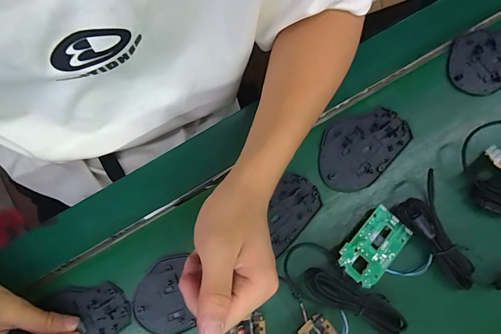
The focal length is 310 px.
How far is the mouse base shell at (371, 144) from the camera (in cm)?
34.6
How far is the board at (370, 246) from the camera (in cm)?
31.5
